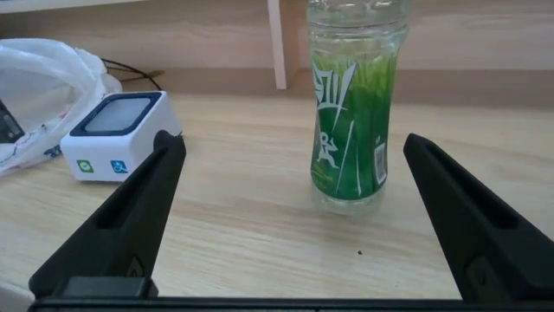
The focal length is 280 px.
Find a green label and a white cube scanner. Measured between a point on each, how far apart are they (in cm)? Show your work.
Green label: at (353, 104), depth ≈ 20.3 cm
White cube scanner: at (115, 134), depth ≈ 31.5 cm
Difference across the image ≈ 23.5 cm
Depth difference = 31.5 − 20.3 = 11.2 cm
Distance = √(difference across the image² + depth difference²) = √(23.5² + 11.2²) = 26.0 cm
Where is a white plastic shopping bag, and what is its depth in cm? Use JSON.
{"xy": [39, 95], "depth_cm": 53.5}
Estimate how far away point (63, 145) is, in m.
0.32
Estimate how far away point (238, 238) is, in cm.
25.7
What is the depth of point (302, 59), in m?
0.55
